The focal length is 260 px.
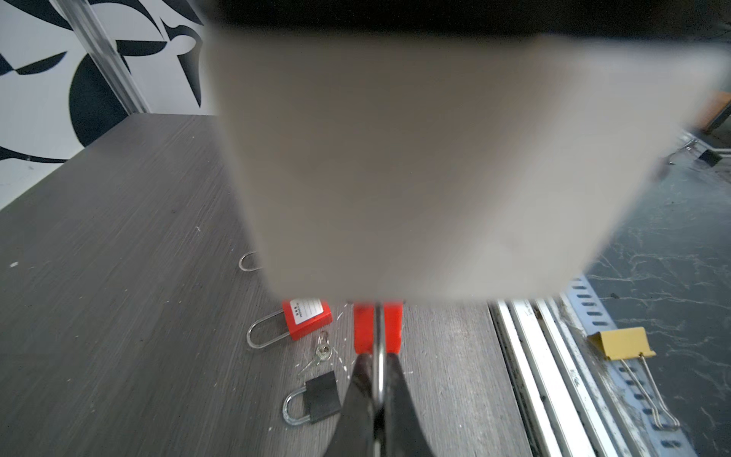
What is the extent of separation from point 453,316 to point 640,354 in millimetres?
184

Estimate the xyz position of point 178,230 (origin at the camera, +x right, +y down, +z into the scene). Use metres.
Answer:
(-0.281, 0.016, 0.365)

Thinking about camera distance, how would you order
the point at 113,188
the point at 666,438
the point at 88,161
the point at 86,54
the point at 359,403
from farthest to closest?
the point at 86,54
the point at 88,161
the point at 113,188
the point at 666,438
the point at 359,403

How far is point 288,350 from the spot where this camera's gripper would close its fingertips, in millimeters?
209

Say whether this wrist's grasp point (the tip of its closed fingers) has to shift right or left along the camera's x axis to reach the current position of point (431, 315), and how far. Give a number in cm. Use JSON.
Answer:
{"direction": "right", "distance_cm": 6.7}

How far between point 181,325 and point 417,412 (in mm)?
262

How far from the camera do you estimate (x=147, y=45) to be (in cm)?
55.7

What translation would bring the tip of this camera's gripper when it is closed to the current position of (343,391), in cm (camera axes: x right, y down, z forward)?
(-2.9, 10.4, 15.0)

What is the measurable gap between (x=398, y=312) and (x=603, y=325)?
1.040ft

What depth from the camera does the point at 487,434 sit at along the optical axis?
0.747ft

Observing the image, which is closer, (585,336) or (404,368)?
(404,368)

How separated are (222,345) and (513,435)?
0.292 m

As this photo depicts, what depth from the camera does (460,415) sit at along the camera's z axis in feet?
0.775

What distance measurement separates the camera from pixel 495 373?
26.0 centimetres

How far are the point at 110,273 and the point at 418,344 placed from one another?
0.385 m

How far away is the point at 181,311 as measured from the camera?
0.290 metres

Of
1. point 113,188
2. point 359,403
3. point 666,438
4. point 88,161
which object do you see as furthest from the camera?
point 88,161

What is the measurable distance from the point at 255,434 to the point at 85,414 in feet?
0.506

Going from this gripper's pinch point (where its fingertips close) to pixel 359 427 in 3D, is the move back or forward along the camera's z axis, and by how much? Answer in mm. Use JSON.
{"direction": "back", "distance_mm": 34}

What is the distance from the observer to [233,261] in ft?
1.099

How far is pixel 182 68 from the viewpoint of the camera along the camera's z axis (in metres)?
0.591

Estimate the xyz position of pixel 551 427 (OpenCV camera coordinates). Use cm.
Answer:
(15.9, 17.8, 23.2)

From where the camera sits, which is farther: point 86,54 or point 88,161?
point 86,54

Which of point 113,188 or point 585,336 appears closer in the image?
point 585,336

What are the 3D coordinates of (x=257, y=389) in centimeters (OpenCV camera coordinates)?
(-11.3, 15.3, 24.3)

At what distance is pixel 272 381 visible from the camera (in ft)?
0.814

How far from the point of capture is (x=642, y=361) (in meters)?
0.264
